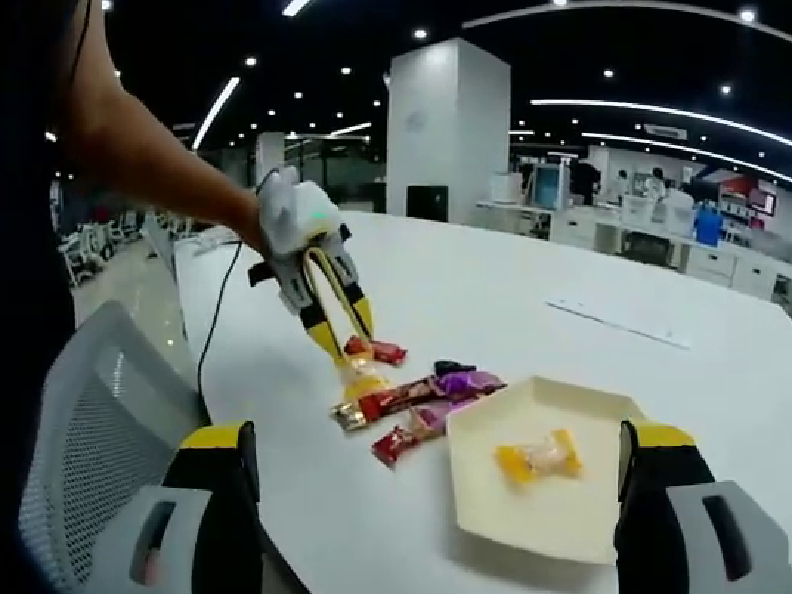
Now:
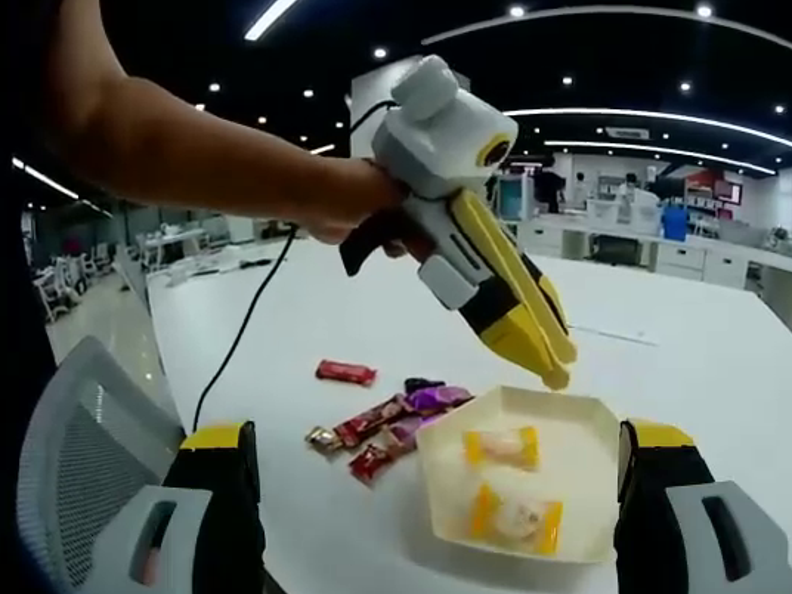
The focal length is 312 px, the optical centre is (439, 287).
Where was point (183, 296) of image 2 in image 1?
[212, 264]
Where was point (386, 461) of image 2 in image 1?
[412, 444]
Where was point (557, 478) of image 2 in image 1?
[591, 474]
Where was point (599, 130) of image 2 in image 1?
[637, 126]
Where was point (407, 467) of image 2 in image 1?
[433, 452]
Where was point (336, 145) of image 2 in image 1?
[372, 123]
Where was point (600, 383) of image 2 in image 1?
[627, 381]
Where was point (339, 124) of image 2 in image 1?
[376, 103]
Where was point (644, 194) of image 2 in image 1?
[680, 194]
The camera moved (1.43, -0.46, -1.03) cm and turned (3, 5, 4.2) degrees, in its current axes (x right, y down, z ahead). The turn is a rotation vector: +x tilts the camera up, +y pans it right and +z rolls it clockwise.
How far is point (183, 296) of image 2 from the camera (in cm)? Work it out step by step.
In image 1: (212, 264)
Lens distortion: too large to triangulate
Estimated depth ≈ 75.6 cm
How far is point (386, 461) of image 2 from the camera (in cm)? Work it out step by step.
In image 1: (412, 444)
Lens distortion: too large to triangulate
Estimated depth ≈ 25.9 cm
